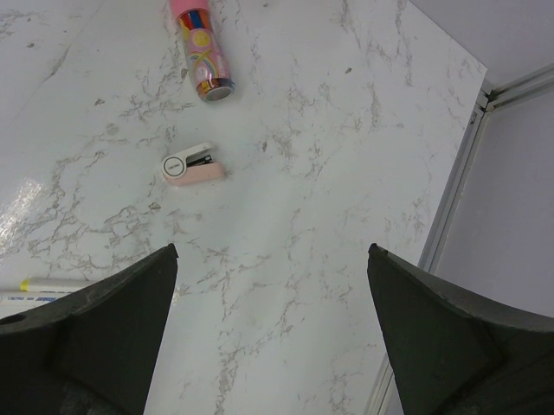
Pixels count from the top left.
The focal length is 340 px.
If I drew a straight line from the surface at (x=331, y=19) to the surface at (x=138, y=309), how long would it be? -> Around 49.5 centimeters
I want the one farther from the camera, the surface at (x=112, y=13) or the surface at (x=331, y=19). -> The surface at (x=331, y=19)
What's the z-distance of the surface at (x=66, y=267) from the camera? -> Around 34.1 centimeters
What's the difference between how far the surface at (x=462, y=269) is and how far the surface at (x=311, y=263) is from the camera? -> Around 7.9 centimeters
